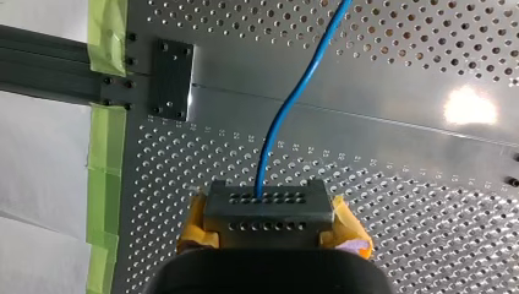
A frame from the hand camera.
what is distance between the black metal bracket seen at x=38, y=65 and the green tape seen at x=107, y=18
0.128 meters

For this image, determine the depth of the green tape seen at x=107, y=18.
0.472 meters

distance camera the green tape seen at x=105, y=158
0.525 meters

